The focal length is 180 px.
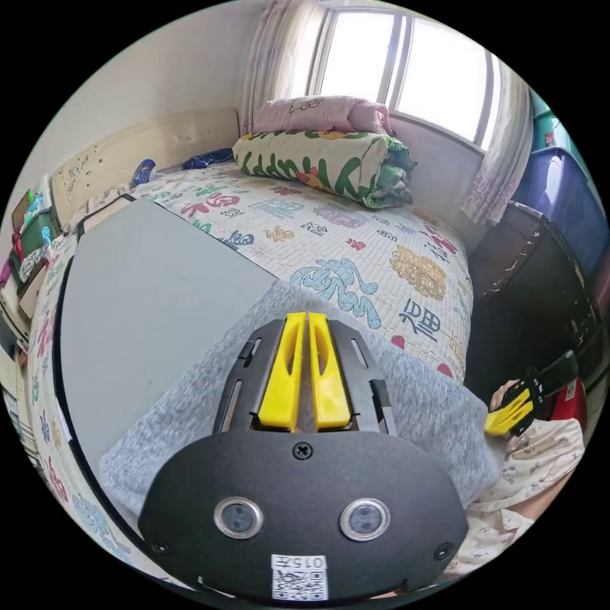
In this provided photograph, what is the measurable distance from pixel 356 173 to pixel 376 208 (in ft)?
0.751

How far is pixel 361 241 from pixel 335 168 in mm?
525

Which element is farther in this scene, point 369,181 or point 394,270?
point 369,181

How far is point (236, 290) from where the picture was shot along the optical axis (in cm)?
33.6

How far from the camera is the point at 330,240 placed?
530 mm

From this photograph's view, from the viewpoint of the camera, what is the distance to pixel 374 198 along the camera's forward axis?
2.733 ft

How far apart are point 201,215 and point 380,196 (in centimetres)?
92.8

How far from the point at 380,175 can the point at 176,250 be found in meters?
1.008

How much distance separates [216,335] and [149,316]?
16.9 cm

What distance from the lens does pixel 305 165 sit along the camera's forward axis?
2.655ft

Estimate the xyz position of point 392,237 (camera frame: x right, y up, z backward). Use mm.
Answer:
(339, 301, -644)

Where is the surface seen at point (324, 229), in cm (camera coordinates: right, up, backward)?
(5.2, 27.9, -57.2)

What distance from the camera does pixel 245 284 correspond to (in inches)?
13.74

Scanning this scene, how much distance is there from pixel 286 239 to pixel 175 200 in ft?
2.579

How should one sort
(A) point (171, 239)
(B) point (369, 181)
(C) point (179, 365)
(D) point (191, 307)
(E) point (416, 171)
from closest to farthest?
(C) point (179, 365)
(D) point (191, 307)
(A) point (171, 239)
(B) point (369, 181)
(E) point (416, 171)

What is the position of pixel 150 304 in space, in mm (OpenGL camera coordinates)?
(-335, 14, -287)

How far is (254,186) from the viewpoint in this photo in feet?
2.805

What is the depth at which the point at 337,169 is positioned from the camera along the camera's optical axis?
0.733 metres

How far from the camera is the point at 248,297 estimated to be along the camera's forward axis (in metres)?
0.329

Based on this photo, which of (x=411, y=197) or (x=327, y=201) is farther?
(x=411, y=197)

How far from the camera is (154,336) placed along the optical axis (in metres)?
0.250

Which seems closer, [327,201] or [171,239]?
[171,239]

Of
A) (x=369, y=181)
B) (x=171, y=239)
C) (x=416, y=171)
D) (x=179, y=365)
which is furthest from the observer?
(x=416, y=171)
